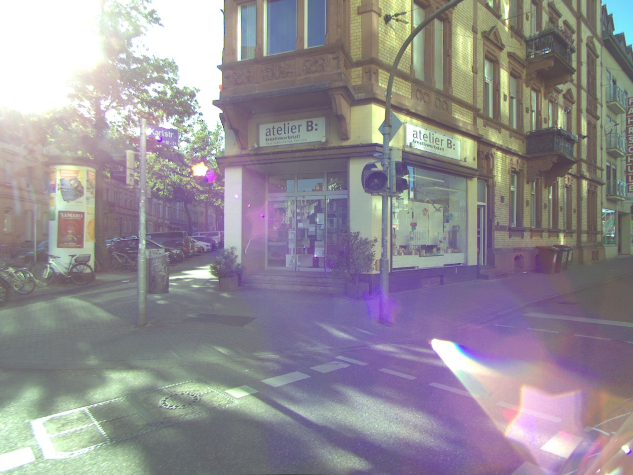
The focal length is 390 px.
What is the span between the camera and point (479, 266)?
13.1 m

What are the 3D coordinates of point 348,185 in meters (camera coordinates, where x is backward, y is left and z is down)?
(-9.46, -0.76, -1.21)

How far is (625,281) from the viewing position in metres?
15.2

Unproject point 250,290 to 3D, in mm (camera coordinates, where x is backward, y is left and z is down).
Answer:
(-9616, 1643, 1261)

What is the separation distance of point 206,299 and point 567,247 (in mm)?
15160

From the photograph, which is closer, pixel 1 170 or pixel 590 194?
pixel 590 194

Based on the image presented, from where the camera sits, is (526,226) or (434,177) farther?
(526,226)

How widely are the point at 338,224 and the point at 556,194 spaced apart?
13.7 meters

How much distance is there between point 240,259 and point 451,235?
6.79m

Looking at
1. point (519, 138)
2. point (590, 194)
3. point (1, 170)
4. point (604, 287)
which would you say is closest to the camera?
point (604, 287)

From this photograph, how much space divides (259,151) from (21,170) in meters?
33.5

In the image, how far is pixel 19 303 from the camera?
858 cm

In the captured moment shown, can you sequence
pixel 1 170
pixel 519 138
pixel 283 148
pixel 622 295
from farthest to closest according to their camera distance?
pixel 1 170 → pixel 519 138 → pixel 622 295 → pixel 283 148

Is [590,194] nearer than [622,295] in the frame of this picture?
No

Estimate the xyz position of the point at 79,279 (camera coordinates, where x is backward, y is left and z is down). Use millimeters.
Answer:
(-12229, 7676, 1305)

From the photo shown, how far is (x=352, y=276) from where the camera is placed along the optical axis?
950 cm

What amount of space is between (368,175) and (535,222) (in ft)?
43.3

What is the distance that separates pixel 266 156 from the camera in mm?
10025

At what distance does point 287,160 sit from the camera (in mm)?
10080

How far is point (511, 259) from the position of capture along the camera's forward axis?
49.9ft

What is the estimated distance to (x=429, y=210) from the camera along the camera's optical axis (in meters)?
12.4

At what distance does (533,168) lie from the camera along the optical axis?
16.5m

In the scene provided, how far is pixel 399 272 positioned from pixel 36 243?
45.0 ft
